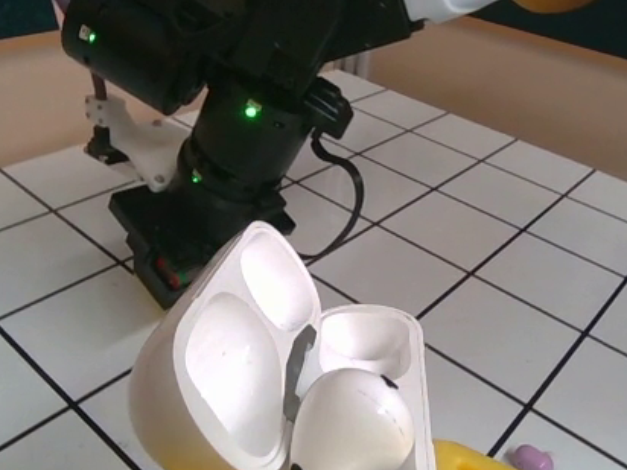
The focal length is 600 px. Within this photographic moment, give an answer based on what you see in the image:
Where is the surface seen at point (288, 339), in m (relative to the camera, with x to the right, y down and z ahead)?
(-0.004, 0.017, 0.095)

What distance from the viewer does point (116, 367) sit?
0.38 m

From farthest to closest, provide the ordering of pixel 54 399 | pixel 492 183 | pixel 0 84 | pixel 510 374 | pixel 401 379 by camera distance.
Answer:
pixel 492 183
pixel 0 84
pixel 510 374
pixel 54 399
pixel 401 379

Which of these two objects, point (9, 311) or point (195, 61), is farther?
point (9, 311)

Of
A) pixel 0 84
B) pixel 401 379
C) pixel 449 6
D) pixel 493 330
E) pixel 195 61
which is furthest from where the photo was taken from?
pixel 0 84

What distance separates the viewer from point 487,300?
469 millimetres

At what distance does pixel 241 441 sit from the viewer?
7.1 cm

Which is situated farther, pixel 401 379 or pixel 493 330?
pixel 493 330

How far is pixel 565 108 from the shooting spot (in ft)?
2.45

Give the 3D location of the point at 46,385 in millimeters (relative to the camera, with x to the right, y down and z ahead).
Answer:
(-162, 92, 366)

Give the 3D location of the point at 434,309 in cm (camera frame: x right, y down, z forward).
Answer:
(9.2, 5.7, 45.5)

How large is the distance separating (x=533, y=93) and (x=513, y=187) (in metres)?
0.20

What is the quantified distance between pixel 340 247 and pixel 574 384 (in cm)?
21.2

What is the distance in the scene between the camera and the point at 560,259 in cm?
52.5

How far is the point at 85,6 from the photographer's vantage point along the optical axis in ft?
0.93

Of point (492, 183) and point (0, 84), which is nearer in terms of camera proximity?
point (0, 84)

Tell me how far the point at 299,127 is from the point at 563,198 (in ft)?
1.38

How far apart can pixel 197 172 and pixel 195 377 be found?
264 millimetres

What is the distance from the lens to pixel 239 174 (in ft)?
1.03

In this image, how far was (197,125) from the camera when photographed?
1.055 ft

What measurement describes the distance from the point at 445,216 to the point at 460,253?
0.06 metres

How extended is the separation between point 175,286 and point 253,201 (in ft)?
0.21

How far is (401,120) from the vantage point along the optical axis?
75.6 centimetres
